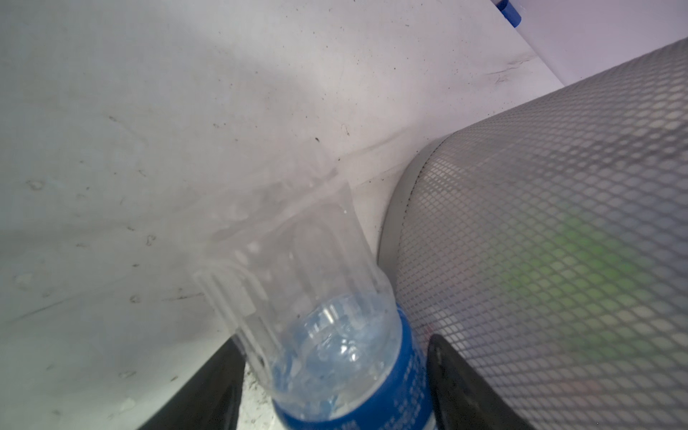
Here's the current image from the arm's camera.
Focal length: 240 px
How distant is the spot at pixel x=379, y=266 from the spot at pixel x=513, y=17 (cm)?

about 32.9 centimeters

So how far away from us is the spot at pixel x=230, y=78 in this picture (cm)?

about 11.7 centimeters

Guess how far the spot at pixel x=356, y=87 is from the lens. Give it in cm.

about 15.5 centimeters

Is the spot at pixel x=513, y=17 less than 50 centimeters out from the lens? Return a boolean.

true

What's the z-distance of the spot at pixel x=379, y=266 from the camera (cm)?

about 15.3 centimeters

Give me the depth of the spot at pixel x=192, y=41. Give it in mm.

about 109 millimeters

